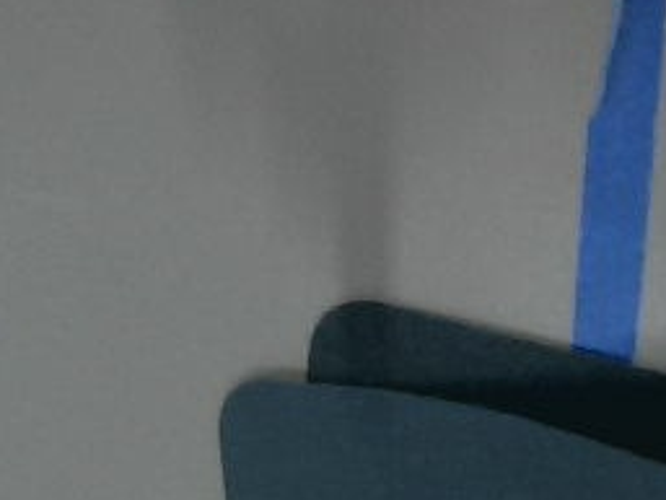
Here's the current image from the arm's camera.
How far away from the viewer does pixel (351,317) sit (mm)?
Looks like 201 mm.

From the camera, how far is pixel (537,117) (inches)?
7.0 in from the camera.

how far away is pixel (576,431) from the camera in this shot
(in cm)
About 19.1 cm from the camera.

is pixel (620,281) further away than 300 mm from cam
Nope

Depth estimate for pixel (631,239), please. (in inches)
Somewhere near 7.1 in.

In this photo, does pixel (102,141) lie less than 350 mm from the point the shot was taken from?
Yep

